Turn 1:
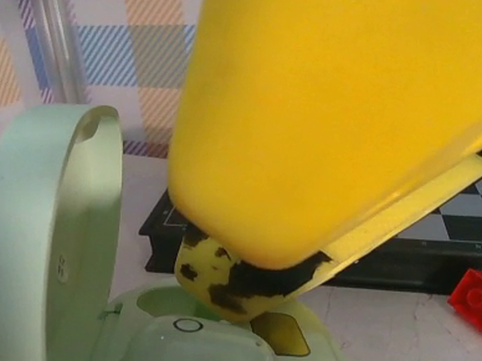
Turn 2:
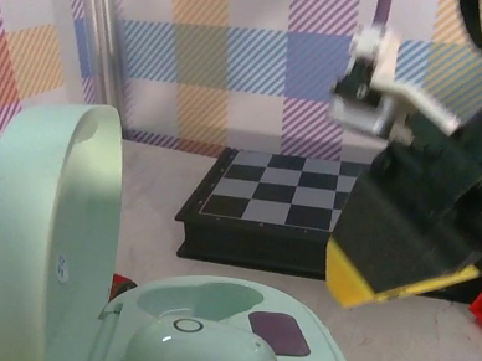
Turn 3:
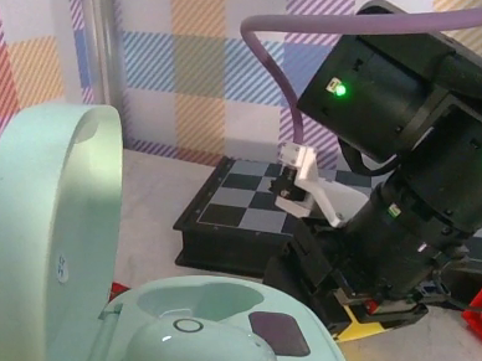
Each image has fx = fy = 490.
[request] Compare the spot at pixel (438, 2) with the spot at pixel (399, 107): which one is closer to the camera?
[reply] The spot at pixel (399, 107)
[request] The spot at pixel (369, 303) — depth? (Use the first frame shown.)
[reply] Roughly 39.0 cm
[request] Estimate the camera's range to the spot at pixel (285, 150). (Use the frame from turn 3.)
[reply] Roughly 34.9 cm
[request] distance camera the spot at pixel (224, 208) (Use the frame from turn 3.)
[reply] Roughly 48.8 cm
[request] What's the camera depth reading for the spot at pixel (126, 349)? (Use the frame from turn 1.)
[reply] Roughly 6.8 cm
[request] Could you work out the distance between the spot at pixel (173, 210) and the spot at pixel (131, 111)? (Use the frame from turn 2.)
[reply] Roughly 32.4 cm
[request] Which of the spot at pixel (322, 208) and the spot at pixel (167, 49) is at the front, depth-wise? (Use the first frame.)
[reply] The spot at pixel (322, 208)
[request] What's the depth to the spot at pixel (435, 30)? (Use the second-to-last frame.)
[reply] Roughly 58.1 cm
